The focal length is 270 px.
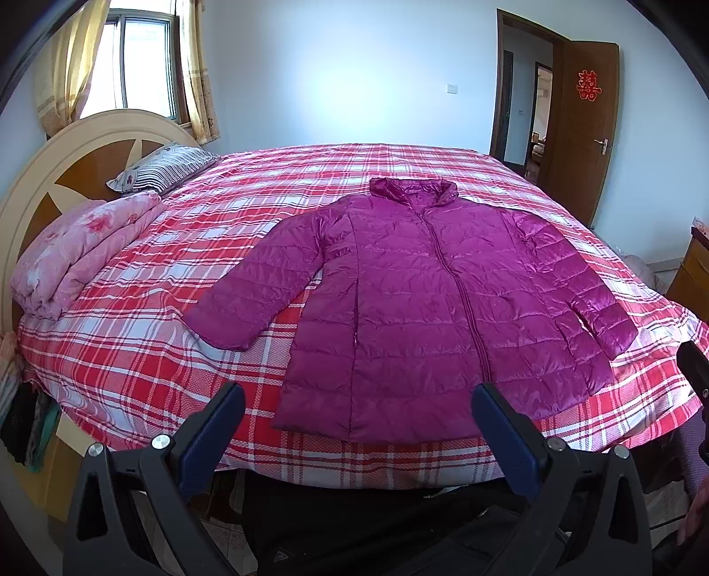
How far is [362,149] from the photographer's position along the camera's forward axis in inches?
49.26

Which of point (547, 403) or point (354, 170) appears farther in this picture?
point (354, 170)

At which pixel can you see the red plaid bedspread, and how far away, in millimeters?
(146,355), 303 millimeters

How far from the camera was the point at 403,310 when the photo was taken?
0.350 metres

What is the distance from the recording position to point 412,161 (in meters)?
1.038

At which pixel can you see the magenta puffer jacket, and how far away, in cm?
(426, 306), 35.4 cm

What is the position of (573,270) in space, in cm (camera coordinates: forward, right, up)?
(38.5, 39.5, 6.1)

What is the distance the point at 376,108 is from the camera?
6.033 ft

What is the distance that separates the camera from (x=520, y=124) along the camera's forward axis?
8.332 ft

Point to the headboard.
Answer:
[53, 177]

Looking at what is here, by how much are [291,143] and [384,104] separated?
86.6 cm

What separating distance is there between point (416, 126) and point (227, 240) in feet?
6.880

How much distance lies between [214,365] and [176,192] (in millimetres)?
986

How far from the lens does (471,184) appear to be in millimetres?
828

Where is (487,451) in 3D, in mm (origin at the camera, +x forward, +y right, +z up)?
(241, 141, -161)

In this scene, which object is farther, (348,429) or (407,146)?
(407,146)

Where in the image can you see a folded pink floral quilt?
(75,257)

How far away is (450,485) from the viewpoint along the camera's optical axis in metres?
0.243

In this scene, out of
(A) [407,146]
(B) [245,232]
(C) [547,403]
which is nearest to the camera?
(C) [547,403]

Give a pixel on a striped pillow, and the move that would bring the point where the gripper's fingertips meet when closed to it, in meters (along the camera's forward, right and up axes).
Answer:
(164, 166), offset (0.776, -0.902, 0.672)

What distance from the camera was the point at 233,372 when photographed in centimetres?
30.5

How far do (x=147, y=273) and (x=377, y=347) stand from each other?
0.518 metres
